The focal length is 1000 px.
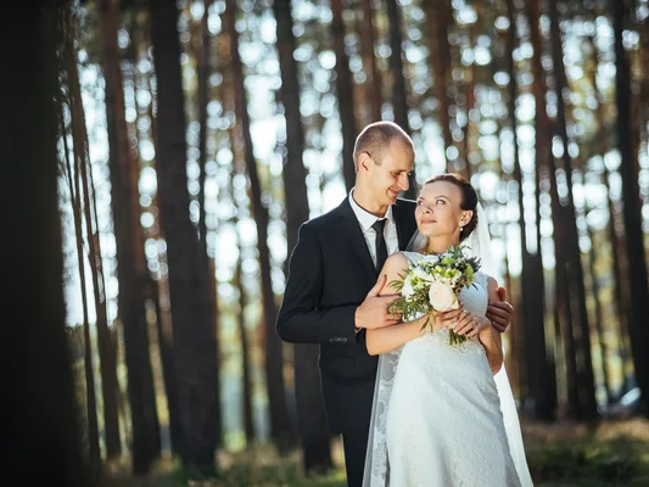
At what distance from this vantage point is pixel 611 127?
77.9ft

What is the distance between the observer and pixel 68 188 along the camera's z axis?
4309 millimetres

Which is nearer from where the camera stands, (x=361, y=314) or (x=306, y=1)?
(x=361, y=314)

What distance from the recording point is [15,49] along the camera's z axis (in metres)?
3.77

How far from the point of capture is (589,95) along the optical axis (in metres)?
24.6

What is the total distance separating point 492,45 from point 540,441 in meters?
10.8

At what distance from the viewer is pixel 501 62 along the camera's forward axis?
2123 cm

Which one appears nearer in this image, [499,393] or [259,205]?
[499,393]

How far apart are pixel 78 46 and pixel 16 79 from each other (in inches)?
464

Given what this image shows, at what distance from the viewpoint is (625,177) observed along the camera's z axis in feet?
54.4

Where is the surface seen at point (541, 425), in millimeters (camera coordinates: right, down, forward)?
(3919, 3292, 18027)

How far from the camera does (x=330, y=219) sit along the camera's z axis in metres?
5.84

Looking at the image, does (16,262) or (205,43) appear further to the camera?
(205,43)

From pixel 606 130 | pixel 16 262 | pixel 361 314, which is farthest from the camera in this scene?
pixel 606 130

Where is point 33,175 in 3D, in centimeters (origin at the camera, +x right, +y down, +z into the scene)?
(-110, -26, 377)

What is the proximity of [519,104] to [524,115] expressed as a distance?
2.52ft

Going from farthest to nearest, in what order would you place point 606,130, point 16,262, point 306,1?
point 606,130 > point 306,1 > point 16,262

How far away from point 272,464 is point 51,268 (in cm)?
1140

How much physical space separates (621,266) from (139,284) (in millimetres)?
16816

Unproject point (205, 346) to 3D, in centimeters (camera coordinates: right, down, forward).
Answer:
(-146, 125, 1213)

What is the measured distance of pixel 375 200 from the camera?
19.0 feet

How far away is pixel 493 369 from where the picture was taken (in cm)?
570

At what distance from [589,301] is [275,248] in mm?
25644
